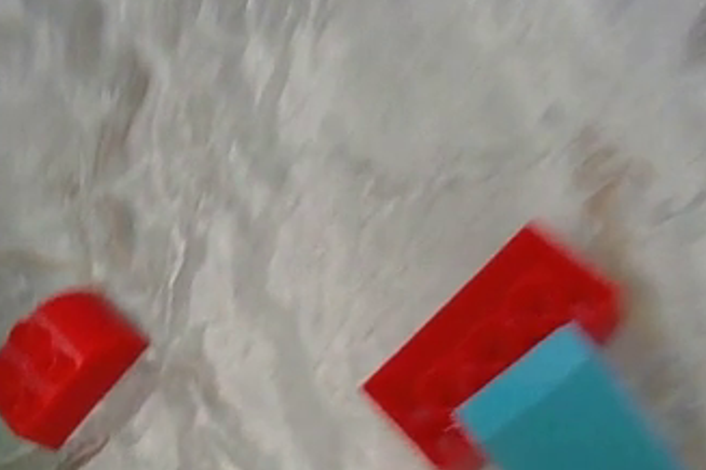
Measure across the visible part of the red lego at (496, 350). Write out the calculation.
Real size ~ 6.3 cm
Opposite edges: (408, 439), (584, 264)
Size in pixels = sqrt((584 - 408)**2 + (439 - 264)**2) = 248 px
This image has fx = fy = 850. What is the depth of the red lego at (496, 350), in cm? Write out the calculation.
Depth = focal length * real size / size in pixels = 850 * 6.3 / 248 = 21.6 cm
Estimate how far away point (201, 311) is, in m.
0.277
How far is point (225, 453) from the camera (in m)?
0.254
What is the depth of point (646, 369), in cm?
22.0
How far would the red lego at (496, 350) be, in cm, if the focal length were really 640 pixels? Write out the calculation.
Depth = focal length * real size / size in pixels = 640 * 6.3 / 248 = 16.3 cm
